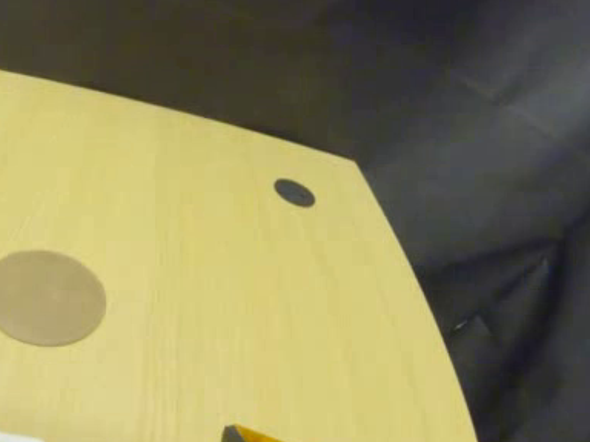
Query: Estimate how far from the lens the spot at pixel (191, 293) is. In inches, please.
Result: Somewhere near 15.2 inches.
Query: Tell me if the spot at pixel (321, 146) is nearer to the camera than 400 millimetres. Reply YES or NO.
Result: NO
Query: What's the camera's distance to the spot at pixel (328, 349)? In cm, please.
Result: The spot at pixel (328, 349) sits about 40.7 centimetres away.
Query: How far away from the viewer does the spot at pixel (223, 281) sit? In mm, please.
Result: Roughly 417 millimetres.
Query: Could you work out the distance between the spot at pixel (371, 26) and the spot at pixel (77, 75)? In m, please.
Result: Straight line: 0.405 metres.
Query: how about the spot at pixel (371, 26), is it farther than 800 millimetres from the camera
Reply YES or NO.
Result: NO
